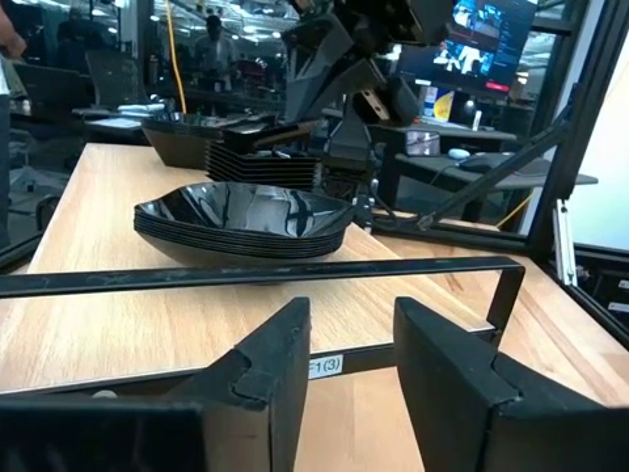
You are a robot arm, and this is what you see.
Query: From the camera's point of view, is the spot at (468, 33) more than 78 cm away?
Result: yes
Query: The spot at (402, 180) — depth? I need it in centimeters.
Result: 158.8 cm
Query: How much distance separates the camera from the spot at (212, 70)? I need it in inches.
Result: 144.3 in
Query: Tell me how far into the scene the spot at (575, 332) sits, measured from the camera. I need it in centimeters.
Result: 55.6 cm
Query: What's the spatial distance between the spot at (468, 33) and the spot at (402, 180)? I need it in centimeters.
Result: 65.0 cm
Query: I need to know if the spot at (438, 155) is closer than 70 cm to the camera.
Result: no
